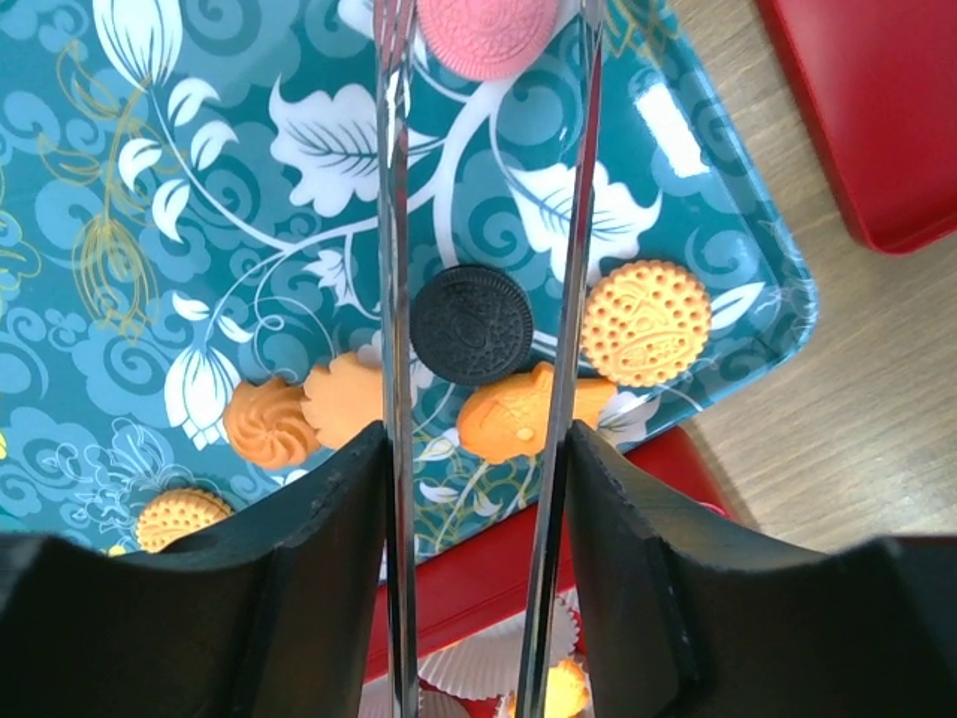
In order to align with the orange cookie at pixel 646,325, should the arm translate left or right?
Aligning the TCP with the orange cookie at pixel 646,325 requires a shift to the right.
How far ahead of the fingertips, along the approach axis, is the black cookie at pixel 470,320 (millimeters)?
Ignoring sideways offset, the black cookie at pixel 470,320 is ahead of the fingertips along the gripper's axis by 65 millimeters.
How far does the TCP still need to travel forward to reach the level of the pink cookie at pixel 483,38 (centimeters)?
Along the tool axis, the pink cookie at pixel 483,38 sits beyond the tool tip by 11.6 centimeters.
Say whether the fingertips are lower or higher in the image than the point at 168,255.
The fingertips are lower in the image.
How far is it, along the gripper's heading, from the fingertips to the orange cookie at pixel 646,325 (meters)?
Moving straight along its axis, the tool tip reaches the level of the orange cookie at pixel 646,325 after 0.063 meters.
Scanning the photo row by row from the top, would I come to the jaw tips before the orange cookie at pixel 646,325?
No.
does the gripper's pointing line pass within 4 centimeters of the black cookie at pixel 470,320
Yes.
